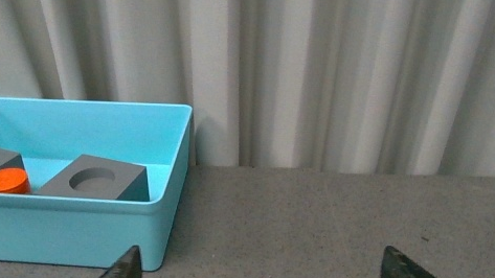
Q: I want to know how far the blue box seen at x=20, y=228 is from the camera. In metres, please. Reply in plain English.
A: The blue box seen at x=20, y=228 is at a depth of 0.428 m.
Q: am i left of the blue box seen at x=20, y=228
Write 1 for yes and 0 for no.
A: 0
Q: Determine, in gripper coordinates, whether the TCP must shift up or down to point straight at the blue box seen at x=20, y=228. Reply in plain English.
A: In the gripper frame, the vertical direction toward the blue box seen at x=20, y=228 is down.
